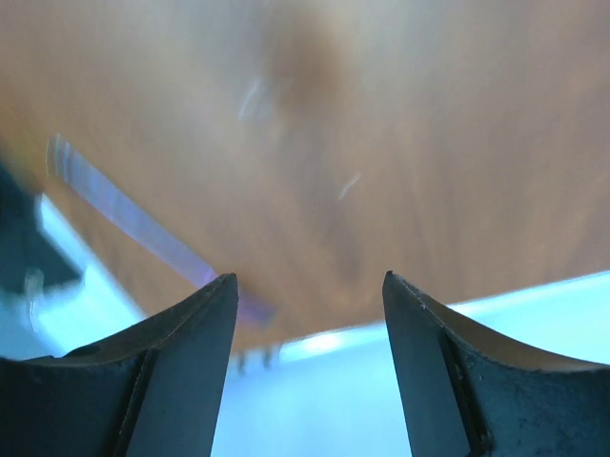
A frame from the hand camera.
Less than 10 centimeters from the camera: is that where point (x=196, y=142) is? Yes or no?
No
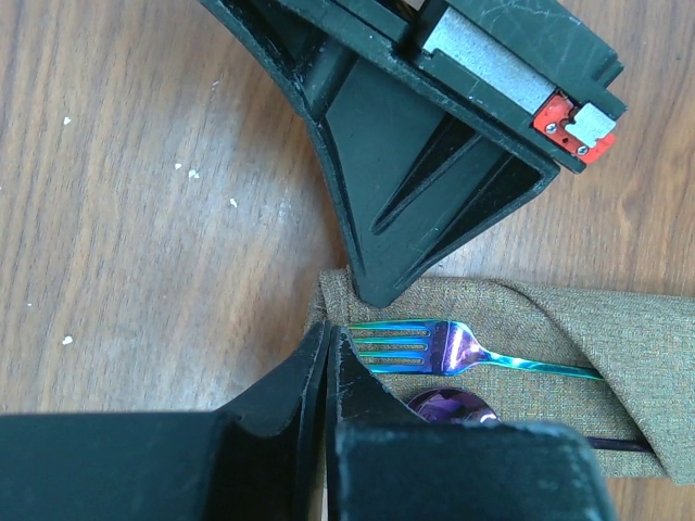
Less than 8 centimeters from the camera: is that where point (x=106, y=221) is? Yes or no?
No
